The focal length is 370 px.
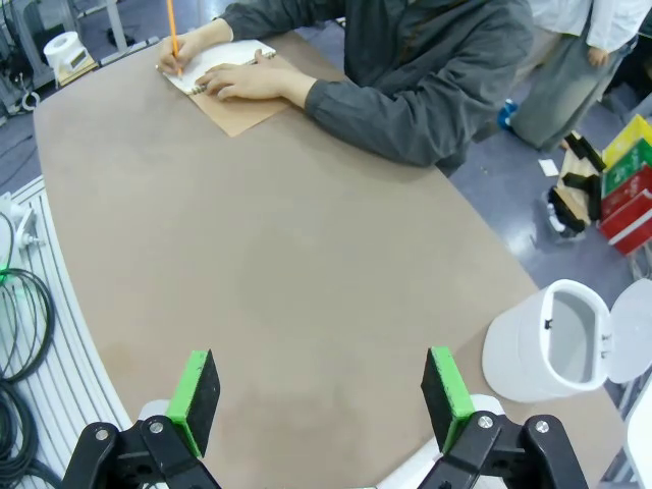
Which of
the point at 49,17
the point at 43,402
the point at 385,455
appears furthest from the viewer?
the point at 49,17

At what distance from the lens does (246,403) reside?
411mm

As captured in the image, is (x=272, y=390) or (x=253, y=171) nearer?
(x=272, y=390)

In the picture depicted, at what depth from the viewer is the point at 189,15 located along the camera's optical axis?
2128mm

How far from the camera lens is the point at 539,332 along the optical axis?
0.353 metres

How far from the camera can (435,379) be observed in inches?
4.67

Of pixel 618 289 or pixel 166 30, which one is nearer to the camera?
pixel 618 289

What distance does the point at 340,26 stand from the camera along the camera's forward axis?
2171mm

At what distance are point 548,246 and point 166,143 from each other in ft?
5.993

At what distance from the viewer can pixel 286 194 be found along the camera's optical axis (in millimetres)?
540

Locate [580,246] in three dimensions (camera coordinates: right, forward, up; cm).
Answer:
(142.0, 172.4, 4.4)

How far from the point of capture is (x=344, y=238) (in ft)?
1.708

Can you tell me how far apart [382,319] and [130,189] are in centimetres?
42.0

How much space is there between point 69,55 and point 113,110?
130.4cm

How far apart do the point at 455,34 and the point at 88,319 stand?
70.8 centimetres

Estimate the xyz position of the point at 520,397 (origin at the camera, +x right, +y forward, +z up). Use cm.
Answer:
(25.7, 41.7, -19.1)

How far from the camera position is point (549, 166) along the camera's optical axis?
194.1cm

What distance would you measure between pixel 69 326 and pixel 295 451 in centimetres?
46.0

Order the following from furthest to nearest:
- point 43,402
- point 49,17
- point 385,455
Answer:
point 49,17
point 43,402
point 385,455

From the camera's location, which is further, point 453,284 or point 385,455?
point 453,284

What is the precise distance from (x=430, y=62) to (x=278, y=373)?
561 mm

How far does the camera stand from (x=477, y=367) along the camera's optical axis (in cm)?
46.3

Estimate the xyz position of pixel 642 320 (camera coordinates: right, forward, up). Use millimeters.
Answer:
(356, 300, -75)
